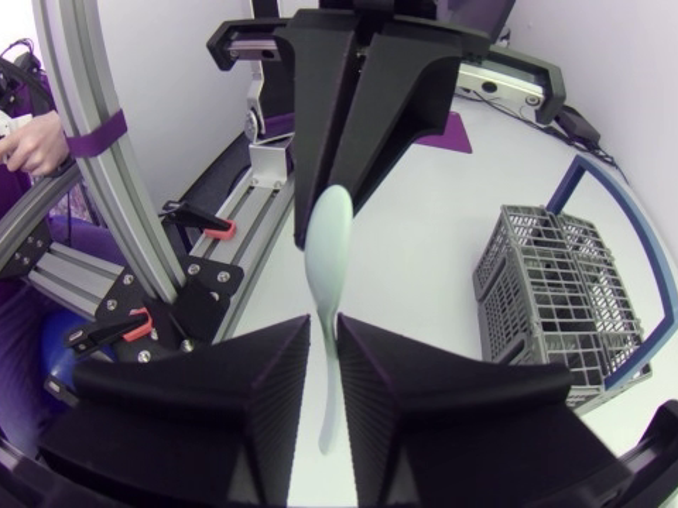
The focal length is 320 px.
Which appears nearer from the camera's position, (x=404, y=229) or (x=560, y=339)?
(x=560, y=339)

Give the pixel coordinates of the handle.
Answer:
(328, 381)

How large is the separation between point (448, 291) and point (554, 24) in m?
1.54

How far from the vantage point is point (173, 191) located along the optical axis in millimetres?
1698

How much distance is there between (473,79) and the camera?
108 millimetres

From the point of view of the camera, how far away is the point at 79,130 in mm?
132

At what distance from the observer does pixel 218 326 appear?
0.30 meters

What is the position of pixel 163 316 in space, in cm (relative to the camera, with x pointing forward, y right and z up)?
(26.0, -16.0, -6.0)

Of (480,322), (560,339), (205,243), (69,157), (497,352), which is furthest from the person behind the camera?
(69,157)

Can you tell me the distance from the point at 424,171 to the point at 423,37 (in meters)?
0.51

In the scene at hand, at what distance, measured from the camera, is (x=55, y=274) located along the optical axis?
0.33m

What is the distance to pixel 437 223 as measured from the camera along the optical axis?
482 mm

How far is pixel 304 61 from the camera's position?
3.78 inches

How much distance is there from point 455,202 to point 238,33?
469 mm

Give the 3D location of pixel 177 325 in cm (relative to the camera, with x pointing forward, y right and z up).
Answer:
(26.6, -14.9, -6.8)

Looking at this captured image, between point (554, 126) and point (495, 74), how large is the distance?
1061 mm

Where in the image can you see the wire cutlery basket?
[560,295]

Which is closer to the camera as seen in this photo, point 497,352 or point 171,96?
point 497,352

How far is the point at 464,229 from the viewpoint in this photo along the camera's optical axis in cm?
47.6
